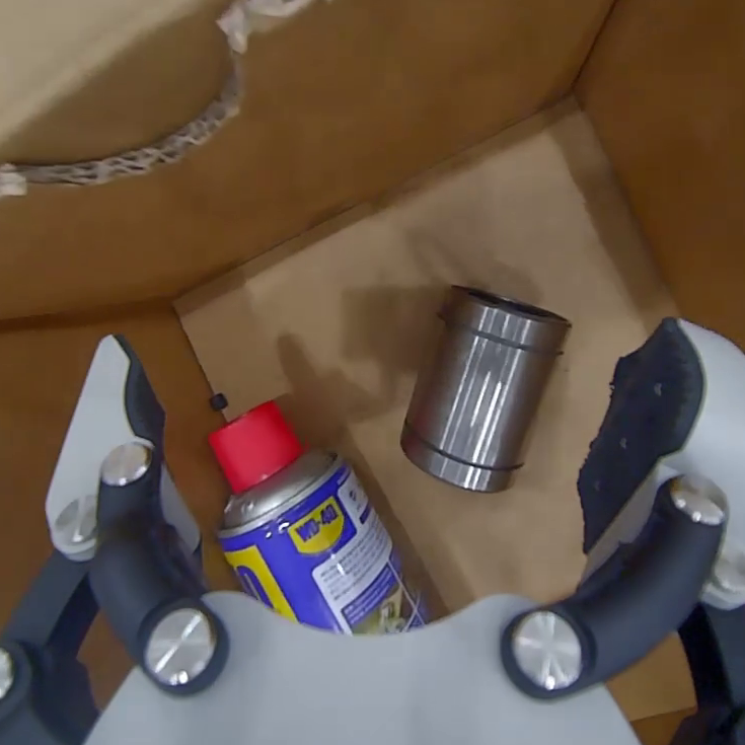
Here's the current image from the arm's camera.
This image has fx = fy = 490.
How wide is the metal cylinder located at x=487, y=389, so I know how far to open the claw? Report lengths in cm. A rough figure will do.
5 cm
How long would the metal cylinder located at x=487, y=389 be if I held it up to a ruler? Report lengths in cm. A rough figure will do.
7 cm
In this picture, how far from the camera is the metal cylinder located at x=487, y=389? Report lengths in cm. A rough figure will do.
17 cm
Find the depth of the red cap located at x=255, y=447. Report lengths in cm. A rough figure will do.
21 cm
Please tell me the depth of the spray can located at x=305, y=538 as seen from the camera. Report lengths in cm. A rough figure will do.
19 cm
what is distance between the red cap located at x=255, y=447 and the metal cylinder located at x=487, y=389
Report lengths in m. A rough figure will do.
0.10 m
